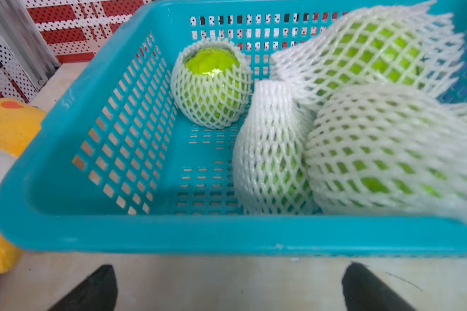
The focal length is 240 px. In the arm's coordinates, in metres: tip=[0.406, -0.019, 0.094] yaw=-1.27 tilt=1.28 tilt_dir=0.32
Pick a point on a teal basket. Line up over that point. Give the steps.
Teal basket: at (216, 235)
Where the gripper would land: (229, 277)
Offset right in the image ≈ -0.004 m
Offset up in the image ≈ 0.005 m
Image right, in the arm's axes = (cos(yaw), sin(yaw)) = (cos(-1.27), sin(-1.27)) = (0.296, -0.955)
Image up, in the arm's axes = (-sin(yaw), cos(yaw)) = (0.955, 0.296)
Move = offset right × image right + offset up × image up = -0.004 × (0.296, -0.955) + 0.005 × (0.955, 0.296) = (0.004, 0.005) m
New position = tip + move = (0.406, -0.019) + (0.004, 0.005) = (0.410, -0.014) m
Length of the move = √(0.004² + 0.005²) = 0.006 m
Lined up before the move (within 0.02 m)? 0.006 < 0.02, so yes
